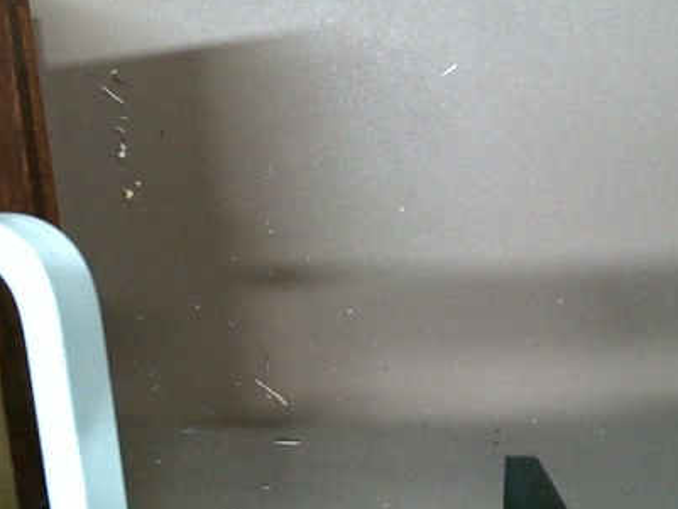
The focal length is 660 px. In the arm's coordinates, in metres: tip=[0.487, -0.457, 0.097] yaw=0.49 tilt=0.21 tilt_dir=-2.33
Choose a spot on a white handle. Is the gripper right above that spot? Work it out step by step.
White handle: pixel (43, 268)
Spot straight below the gripper: (380, 346)
Gap right in the image ≈ -0.031 m
Gap up in the image ≈ 0.065 m
Image right, in the arm's axes = (cos(yaw), sin(yaw)) = (cos(0.49), sin(0.49)) = (0.882, 0.471)
Image up, in the arm's axes = (-sin(yaw), cos(yaw)) = (-0.471, 0.882)
Move = gap right × image right + gap up × image up = -0.031 × (0.882, 0.471) + 0.065 × (-0.471, 0.882) = (-0.058, 0.043) m
Goal = tip + move = (0.487, -0.457) + (-0.058, 0.043) = (0.429, -0.414) m
Length of the move = √((-0.058)² + 0.043²) = 0.072 m
Lined up (within 0.02 m)? 0.072 ≥ 0.02, so no
